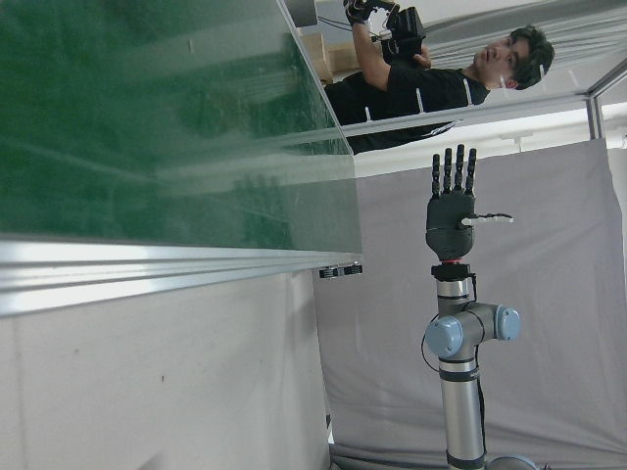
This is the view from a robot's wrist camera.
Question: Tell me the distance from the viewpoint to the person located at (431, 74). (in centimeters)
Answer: 159.2

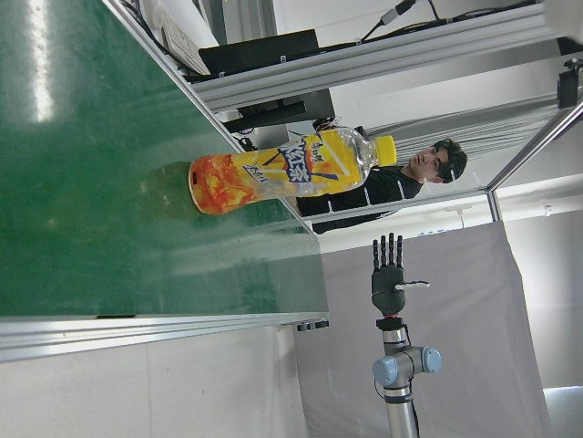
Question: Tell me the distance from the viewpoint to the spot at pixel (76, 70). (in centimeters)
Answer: 27.8

